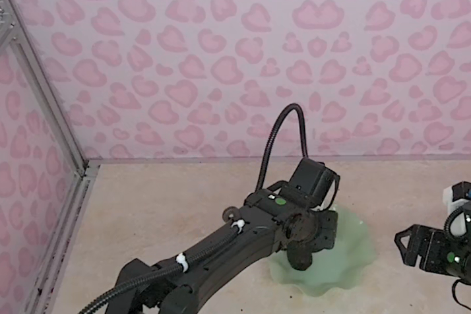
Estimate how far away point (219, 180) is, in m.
1.204
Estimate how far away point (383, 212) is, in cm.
113.0
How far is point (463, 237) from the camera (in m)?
0.766
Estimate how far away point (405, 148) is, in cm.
125.7
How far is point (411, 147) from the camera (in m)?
1.250
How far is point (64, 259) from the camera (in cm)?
107.8
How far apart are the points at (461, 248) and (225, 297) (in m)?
0.484
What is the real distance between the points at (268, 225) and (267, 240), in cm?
1.9
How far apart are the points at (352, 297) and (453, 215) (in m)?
0.329
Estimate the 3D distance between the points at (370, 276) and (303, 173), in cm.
37.0
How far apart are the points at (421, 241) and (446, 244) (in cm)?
3.7
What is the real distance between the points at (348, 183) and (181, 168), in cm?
41.5
